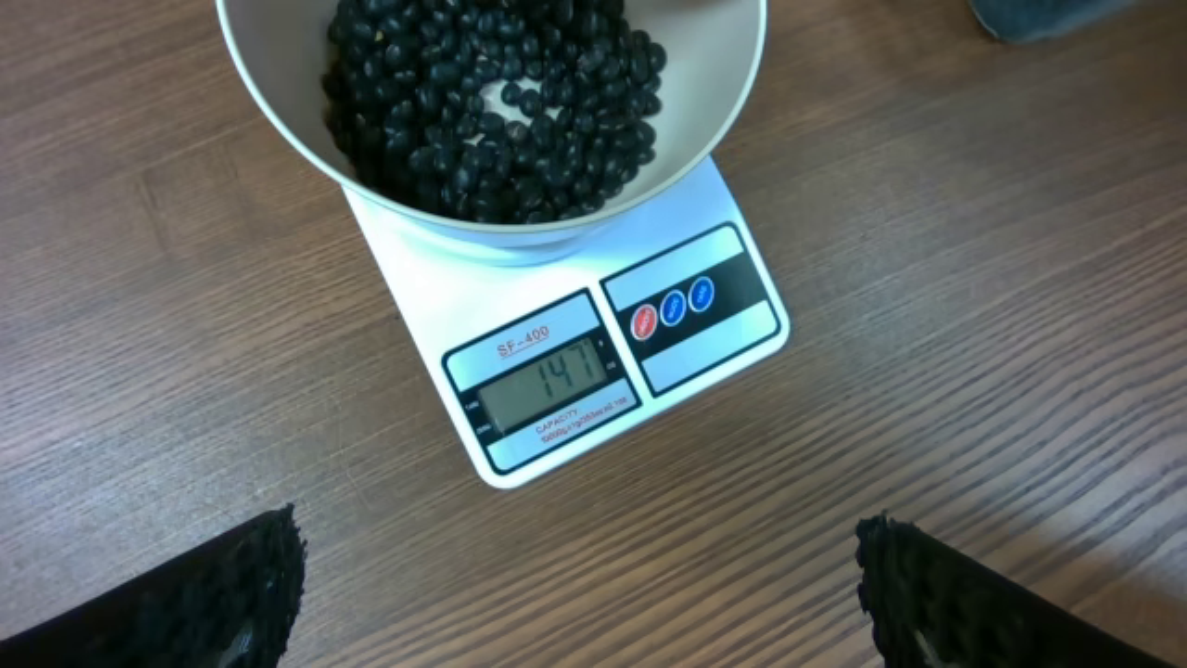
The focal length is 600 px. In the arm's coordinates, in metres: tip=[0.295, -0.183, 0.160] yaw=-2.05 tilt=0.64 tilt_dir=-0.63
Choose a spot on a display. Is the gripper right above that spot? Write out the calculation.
Display: pixel (566, 372)
Where the gripper would land: (548, 479)
Error right in the picture ≈ 0.006 m
Error up in the picture ≈ 0.046 m
Picture right, in the arm's axes = (cos(yaw), sin(yaw)) = (cos(-2.05), sin(-2.05)) = (-0.461, -0.887)
Picture up, in the arm's axes = (-sin(yaw), cos(yaw)) = (0.887, -0.461)
Move = error right × picture right + error up × picture up = 0.006 × (-0.461, -0.887) + 0.046 × (0.887, -0.461) = (0.038, -0.027) m
Goal = tip + move = (0.295, -0.183) + (0.038, -0.027) = (0.333, -0.210) m
Length of the move = √(0.038² + (-0.027)²) = 0.047 m
Lined up (within 0.02 m)? 0.047 ≥ 0.02, so no
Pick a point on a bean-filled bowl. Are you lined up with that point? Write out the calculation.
Bean-filled bowl: pixel (509, 117)
Where the gripper would land: (548, 479)
Error right in the picture ≈ -0.021 m
Error up in the picture ≈ 0.145 m
Picture right, in the arm's axes = (cos(yaw), sin(yaw)) = (cos(-2.05), sin(-2.05)) = (-0.461, -0.887)
Picture up, in the arm's axes = (-sin(yaw), cos(yaw)) = (0.887, -0.461)
Move = error right × picture right + error up × picture up = -0.021 × (-0.461, -0.887) + 0.145 × (0.887, -0.461) = (0.138, -0.048) m
Goal = tip + move = (0.295, -0.183) + (0.138, -0.048) = (0.433, -0.231) m
Length of the move = √(0.138² + (-0.048)²) = 0.146 m
Lined up (within 0.02 m)? 0.146 ≥ 0.02, so no
